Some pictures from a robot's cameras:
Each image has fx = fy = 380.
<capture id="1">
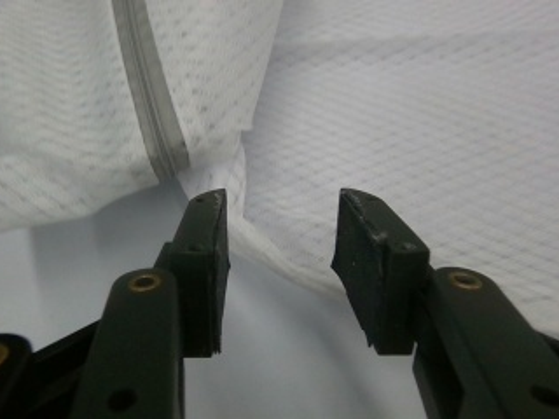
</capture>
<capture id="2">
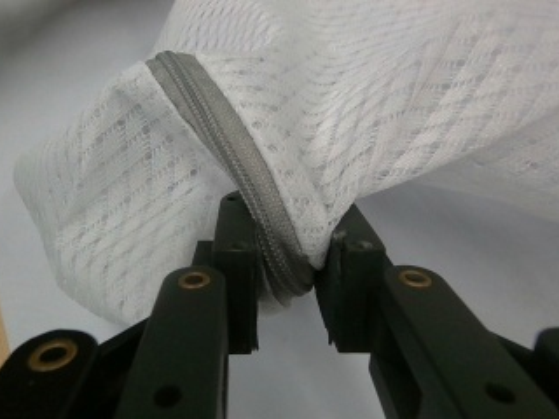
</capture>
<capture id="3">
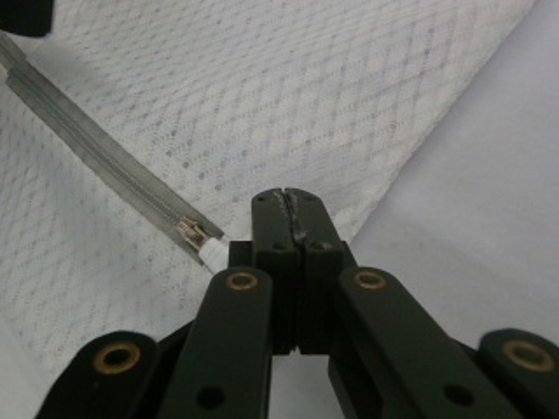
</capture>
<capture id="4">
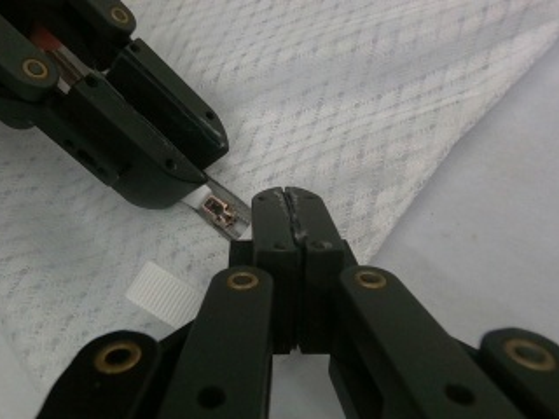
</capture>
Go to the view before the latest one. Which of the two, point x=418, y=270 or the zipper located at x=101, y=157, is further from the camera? The zipper located at x=101, y=157
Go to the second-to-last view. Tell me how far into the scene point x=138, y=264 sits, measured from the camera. 138 mm
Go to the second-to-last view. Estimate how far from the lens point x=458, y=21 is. 146 mm
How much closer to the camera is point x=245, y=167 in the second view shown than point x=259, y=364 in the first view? 46 mm
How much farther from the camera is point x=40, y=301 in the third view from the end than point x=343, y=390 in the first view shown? 62 mm
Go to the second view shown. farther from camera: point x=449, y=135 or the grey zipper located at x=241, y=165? Point x=449, y=135
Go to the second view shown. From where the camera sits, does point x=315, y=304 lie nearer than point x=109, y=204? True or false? False
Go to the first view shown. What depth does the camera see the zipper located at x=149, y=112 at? 118 mm
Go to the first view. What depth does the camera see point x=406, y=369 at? 133 mm
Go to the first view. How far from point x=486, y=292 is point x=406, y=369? 77 mm
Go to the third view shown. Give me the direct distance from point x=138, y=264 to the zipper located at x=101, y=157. 51 mm
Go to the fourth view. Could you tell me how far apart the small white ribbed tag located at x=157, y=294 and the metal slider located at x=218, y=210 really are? 32 mm
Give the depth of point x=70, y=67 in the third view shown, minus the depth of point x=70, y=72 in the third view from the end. -75 mm
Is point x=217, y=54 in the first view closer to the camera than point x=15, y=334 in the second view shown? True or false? True
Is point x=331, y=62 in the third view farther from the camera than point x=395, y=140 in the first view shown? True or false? False
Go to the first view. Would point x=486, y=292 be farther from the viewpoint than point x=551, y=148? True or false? False
